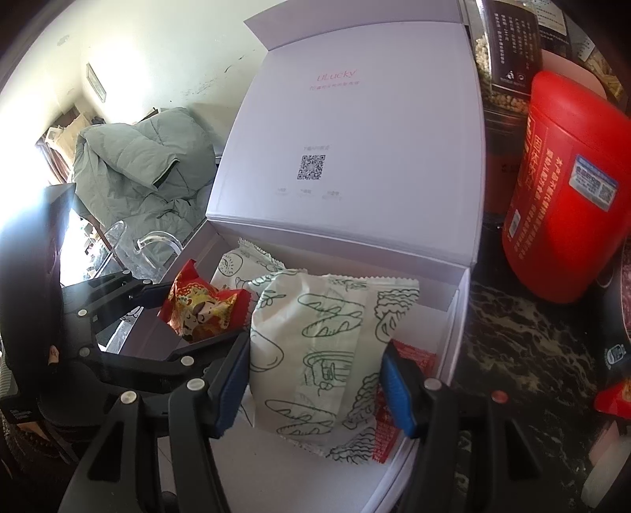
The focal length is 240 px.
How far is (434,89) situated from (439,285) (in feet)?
0.42

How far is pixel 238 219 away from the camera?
7.41 inches

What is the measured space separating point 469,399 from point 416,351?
76 mm

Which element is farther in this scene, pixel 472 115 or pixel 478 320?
pixel 478 320

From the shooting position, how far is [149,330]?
0.18 meters

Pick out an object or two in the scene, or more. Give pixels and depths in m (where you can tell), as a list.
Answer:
- dark marble counter [525,355]
- white bread-print packet [316,336]: 0.093 m

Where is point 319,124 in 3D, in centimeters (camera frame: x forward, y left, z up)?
(15.2, -0.4, 10.8)

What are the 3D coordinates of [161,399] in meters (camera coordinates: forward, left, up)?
(0.066, 0.055, -0.046)

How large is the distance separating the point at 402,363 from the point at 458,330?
0.03 m

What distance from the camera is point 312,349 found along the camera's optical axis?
91mm

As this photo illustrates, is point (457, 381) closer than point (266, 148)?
Yes

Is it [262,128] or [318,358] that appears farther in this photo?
[262,128]

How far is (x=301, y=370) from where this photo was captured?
8.9cm

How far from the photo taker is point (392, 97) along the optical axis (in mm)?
125

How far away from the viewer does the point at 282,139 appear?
168 millimetres

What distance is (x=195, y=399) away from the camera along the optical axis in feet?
0.21

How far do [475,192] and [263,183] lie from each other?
5.78 inches

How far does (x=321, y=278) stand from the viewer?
0.351 ft
